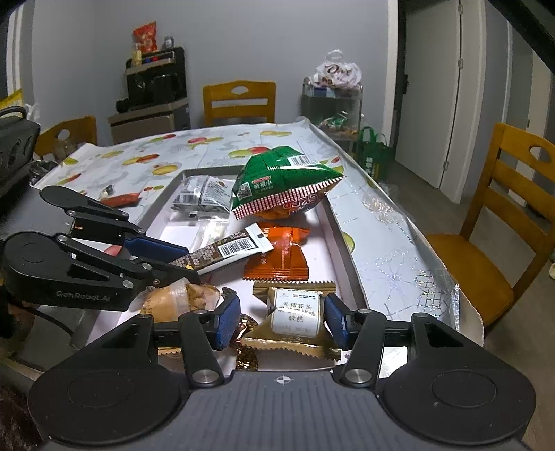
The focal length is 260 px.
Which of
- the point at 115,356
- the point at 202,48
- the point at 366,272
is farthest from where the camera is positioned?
the point at 202,48

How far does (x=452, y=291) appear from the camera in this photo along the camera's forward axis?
0.155 m

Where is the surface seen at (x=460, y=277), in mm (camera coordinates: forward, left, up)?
(674, -565, -126)

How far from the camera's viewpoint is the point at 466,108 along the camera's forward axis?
1600mm

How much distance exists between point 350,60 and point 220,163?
1.415 m

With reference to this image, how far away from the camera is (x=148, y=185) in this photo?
416 millimetres

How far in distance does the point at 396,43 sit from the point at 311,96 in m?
0.798

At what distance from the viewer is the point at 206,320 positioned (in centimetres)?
9.4

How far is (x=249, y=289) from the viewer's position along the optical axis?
8.36 inches

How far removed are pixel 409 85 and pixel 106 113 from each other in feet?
9.341

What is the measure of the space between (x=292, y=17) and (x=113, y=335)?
1751 mm

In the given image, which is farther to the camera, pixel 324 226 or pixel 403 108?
pixel 403 108

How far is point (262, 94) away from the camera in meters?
1.309

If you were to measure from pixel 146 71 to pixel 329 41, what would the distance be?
3.738ft

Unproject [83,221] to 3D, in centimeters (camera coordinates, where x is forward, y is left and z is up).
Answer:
(15.2, 15.1, 1.2)

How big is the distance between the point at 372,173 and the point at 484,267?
3.580 feet

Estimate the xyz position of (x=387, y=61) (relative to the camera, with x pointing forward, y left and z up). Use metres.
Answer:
(1.330, -0.704, 1.178)

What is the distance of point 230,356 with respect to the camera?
0.158m

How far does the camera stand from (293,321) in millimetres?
147

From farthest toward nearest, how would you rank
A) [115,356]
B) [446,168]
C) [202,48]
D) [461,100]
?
1. [446,168]
2. [461,100]
3. [202,48]
4. [115,356]

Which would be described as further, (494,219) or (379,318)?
(494,219)

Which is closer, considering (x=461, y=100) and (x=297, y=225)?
(x=297, y=225)

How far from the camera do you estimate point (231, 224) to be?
290 millimetres
